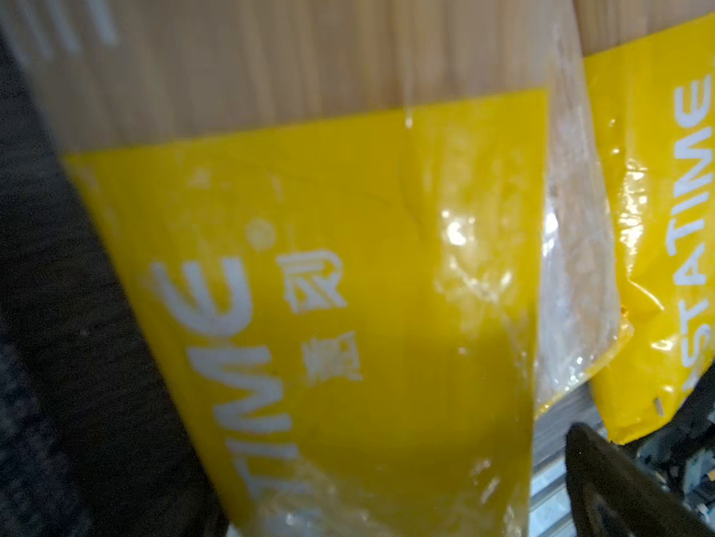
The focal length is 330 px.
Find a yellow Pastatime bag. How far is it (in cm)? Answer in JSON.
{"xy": [676, 84], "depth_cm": 9.3}
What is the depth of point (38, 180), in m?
0.065
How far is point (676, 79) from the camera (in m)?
0.092
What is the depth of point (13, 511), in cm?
7.1
